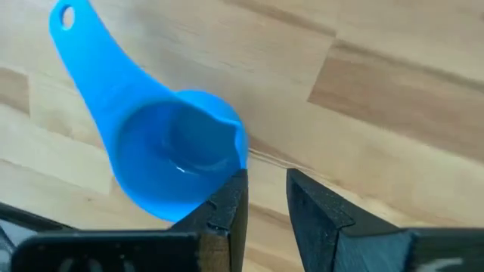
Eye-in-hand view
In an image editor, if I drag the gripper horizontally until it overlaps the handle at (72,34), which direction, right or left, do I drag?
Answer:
left
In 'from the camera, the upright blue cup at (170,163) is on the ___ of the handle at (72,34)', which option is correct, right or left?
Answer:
right
